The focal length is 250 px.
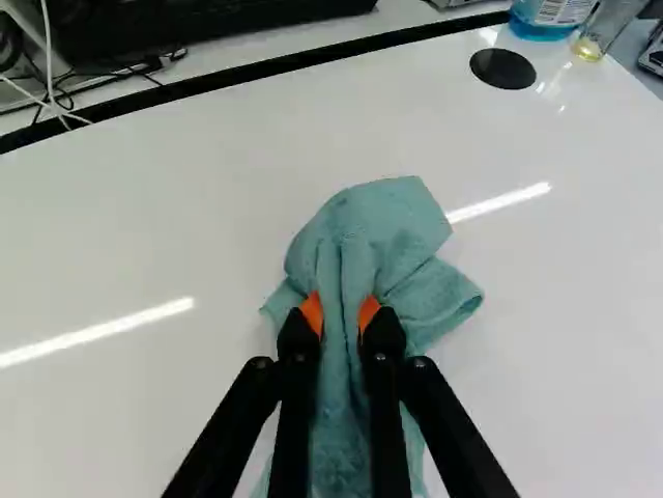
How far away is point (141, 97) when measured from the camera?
313 millimetres

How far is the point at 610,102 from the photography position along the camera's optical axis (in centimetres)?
31.3

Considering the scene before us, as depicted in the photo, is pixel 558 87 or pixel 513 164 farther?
pixel 558 87

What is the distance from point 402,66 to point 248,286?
35.2 cm

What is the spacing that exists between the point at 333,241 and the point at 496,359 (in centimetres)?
16.5

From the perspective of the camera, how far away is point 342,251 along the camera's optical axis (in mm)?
151

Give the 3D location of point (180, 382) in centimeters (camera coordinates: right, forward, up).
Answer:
(-12.5, 19.0, -9.6)

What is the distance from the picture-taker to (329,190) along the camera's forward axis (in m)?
0.26

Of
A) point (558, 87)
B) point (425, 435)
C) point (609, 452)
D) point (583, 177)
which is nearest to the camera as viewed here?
point (425, 435)

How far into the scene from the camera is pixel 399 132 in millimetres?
291

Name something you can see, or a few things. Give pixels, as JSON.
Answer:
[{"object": "clear bottle", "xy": [610, 22]}]

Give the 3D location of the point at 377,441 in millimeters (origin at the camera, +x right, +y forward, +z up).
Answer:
(13, 90, -67)

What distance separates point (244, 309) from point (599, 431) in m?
0.29

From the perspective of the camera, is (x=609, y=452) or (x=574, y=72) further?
(x=574, y=72)

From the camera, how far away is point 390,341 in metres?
0.12

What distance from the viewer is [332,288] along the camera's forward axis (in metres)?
0.14

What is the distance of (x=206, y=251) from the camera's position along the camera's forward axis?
23.2cm

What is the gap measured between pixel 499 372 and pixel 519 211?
6.31 inches
